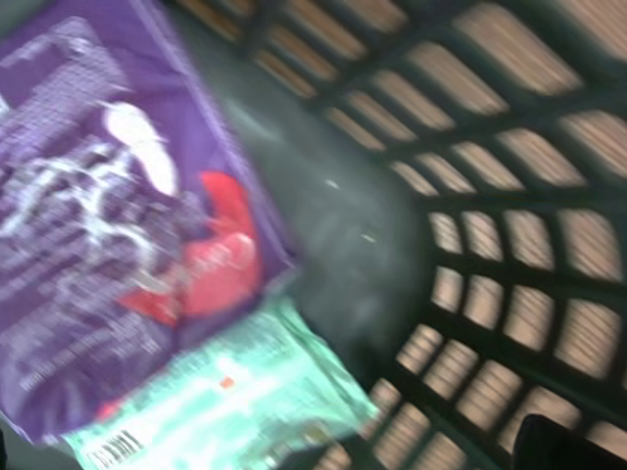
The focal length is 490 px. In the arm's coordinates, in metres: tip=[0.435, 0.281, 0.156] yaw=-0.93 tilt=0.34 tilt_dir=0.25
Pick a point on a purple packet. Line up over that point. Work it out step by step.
Purple packet: at (50, 206)
Spot straight below the gripper: (219, 336)
Gap right in the image ≈ -0.054 m
Gap up in the image ≈ 0.045 m
Image right, in the arm's axes = (cos(yaw), sin(yaw)) = (cos(-0.93), sin(-0.93)) = (0.598, -0.802)
Image up, in the arm's axes = (-sin(yaw), cos(yaw)) = (0.802, 0.598)
Move = gap right × image right + gap up × image up = -0.054 × (0.598, -0.802) + 0.045 × (0.802, 0.598) = (0.004, 0.070) m
Target = tip + move = (0.435, 0.281) + (0.004, 0.070) = (0.439, 0.351) m
Distance to move = √(0.004² + 0.070²) = 0.070 m
Already lined up (within 0.02 m)? 0.070 ≥ 0.02, so no
